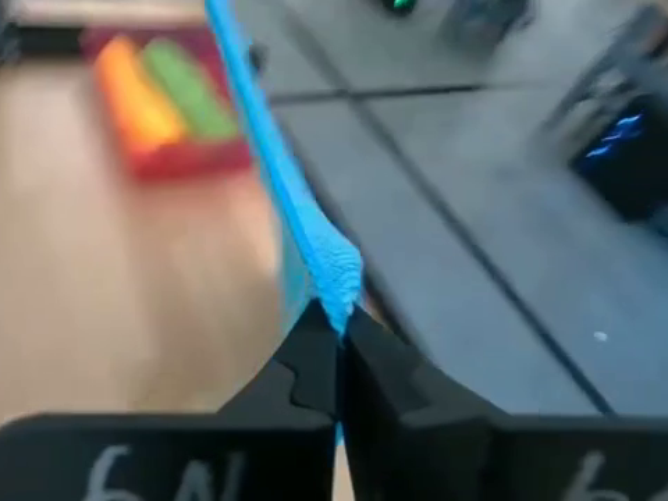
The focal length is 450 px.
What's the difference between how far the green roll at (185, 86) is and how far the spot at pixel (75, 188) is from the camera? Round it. 0.1 m
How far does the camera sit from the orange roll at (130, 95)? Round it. 0.6 m
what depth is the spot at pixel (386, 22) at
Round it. 3.2 m
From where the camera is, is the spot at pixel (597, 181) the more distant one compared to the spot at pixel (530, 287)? yes
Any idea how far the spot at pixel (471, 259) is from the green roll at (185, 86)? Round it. 1.6 m
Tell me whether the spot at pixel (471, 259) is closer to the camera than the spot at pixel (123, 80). no
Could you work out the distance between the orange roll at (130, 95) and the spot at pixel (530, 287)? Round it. 1.9 m
